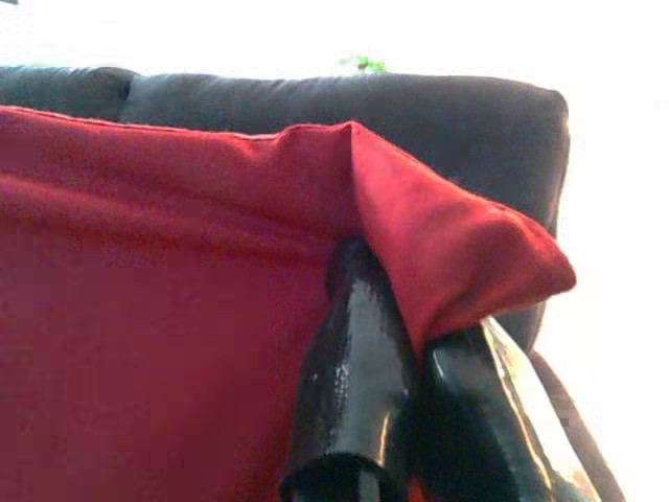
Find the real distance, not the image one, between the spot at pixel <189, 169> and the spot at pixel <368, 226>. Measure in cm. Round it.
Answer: Somewhere around 4 centimetres.
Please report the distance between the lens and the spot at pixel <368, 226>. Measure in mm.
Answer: 78 millimetres, roughly.
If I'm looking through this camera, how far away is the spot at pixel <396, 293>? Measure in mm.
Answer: 62 millimetres from the camera.
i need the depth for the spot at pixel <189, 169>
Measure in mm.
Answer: Roughly 96 millimetres from the viewpoint.
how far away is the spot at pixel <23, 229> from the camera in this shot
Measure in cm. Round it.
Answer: That's 10 centimetres.
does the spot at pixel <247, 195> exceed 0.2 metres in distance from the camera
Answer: no
